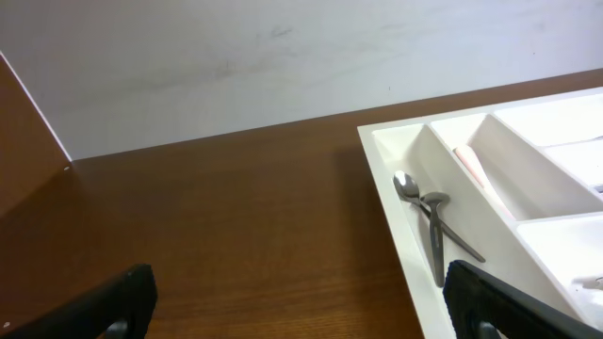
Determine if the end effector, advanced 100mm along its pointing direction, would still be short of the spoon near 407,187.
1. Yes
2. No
1
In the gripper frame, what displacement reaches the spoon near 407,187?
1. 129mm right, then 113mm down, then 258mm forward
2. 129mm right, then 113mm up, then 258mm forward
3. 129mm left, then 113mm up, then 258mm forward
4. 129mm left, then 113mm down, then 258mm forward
1
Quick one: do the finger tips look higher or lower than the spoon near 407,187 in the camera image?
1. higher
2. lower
2
